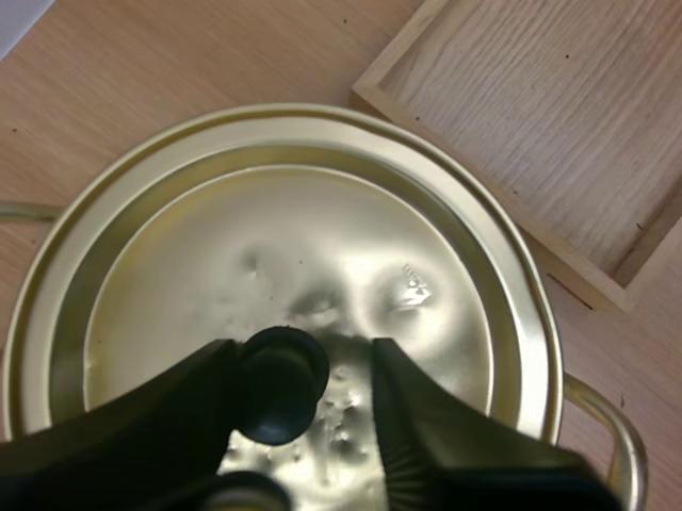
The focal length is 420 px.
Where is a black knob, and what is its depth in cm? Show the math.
Pixel: (279, 367)
Opposite edges: (263, 442), (295, 329)
Size in the image = √((295 − 263)² + (442 − 329)²) = 117 px
Real size ≈ 3.3 cm
Distance from the camera = focal length × real size ÷ size in the image = 420 × 3.3 ÷ 117 = 11.8 cm
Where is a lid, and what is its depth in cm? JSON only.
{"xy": [321, 235], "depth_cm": 13.4}
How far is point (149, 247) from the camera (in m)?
0.133
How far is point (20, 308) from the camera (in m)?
0.125
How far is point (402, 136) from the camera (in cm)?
13.3
